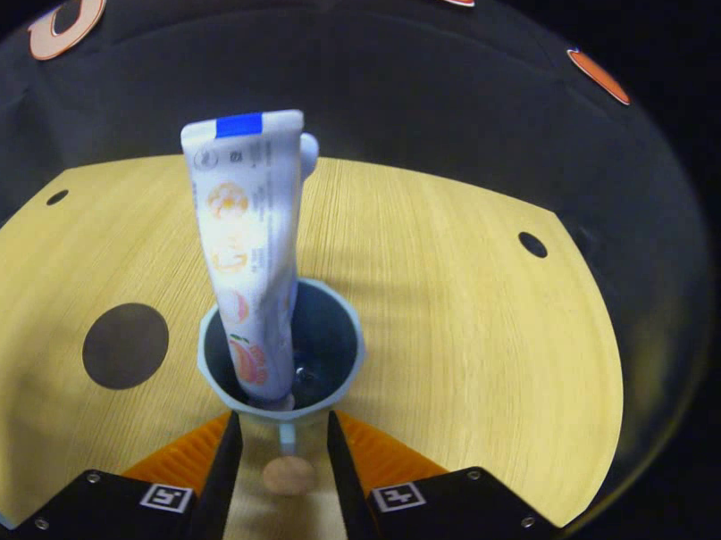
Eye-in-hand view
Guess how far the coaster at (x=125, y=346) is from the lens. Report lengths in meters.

The depth is 0.172 m.

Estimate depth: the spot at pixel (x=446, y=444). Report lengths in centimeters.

The camera is 17.6 cm from the spot at pixel (x=446, y=444).

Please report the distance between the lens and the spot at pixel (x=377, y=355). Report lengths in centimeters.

Depth: 22.0 cm.

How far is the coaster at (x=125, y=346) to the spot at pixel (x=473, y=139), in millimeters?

That's roughly 500 mm.

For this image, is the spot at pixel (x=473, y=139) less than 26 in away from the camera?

yep

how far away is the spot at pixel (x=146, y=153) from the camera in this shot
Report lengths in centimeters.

Roughly 37.5 cm.

